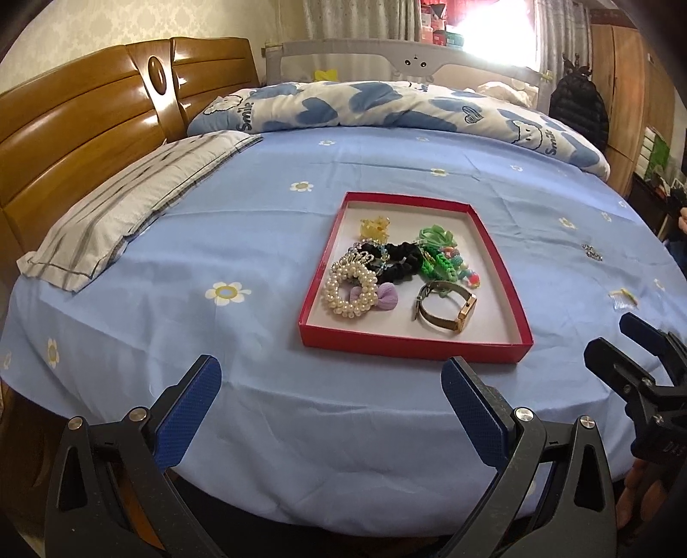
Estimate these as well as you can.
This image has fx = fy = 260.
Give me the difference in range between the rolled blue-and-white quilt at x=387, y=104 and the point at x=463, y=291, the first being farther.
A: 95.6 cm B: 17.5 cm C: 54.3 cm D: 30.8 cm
C
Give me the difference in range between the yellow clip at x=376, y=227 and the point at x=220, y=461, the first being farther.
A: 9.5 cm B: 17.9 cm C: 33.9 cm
B
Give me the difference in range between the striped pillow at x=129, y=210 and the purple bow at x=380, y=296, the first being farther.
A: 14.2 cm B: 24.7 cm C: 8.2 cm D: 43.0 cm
A
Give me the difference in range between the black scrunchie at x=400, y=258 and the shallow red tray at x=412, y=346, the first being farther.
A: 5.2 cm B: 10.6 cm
B
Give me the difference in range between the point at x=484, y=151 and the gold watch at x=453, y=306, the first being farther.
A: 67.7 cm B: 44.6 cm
B
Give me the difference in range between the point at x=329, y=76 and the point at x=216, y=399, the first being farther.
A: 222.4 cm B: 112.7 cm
B
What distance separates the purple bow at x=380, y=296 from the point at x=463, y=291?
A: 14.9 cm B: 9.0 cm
B
